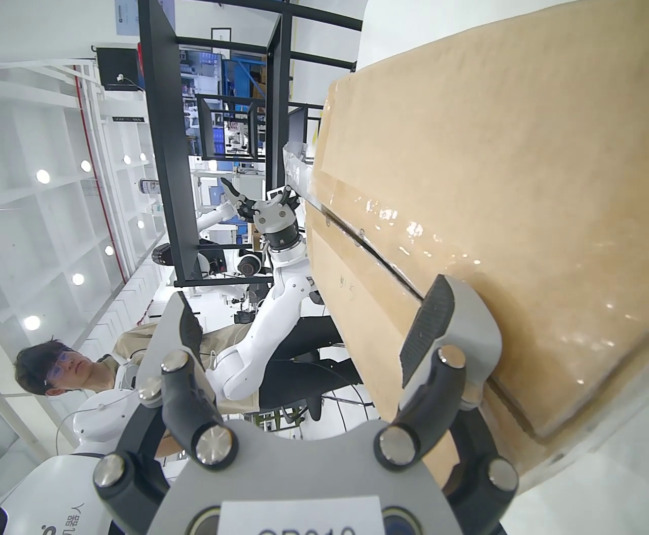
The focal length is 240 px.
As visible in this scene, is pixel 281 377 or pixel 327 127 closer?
pixel 327 127

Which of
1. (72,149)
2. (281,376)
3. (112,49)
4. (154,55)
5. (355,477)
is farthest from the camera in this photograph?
(72,149)

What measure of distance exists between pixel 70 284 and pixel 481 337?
5.57 m

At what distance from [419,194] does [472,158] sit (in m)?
0.03

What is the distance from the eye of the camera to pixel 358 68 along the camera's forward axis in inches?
21.08

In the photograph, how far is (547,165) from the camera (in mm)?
72

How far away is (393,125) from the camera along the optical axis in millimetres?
145

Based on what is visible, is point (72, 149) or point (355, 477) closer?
point (355, 477)

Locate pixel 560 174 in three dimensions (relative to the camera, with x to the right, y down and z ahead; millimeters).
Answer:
(70, -24, 69)

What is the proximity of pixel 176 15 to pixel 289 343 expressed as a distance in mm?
3440

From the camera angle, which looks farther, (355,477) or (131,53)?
(131,53)

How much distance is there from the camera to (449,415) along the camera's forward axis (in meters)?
0.06

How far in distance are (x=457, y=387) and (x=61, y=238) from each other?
17.949 feet

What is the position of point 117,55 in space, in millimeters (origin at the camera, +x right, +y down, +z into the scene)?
(-2149, -2066, 2330)

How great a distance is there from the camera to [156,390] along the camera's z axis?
0.07 metres

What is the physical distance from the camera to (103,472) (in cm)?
5.5

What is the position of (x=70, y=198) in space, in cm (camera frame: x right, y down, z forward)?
(-416.7, -91.3, 375.1)

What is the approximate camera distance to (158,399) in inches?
2.69

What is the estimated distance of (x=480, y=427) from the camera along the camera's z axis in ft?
0.24

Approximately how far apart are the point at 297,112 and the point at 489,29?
145.9 cm

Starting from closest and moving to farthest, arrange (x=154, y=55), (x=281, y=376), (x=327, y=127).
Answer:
(x=327, y=127), (x=154, y=55), (x=281, y=376)

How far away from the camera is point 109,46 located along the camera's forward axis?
2285 millimetres

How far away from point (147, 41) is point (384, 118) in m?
0.71
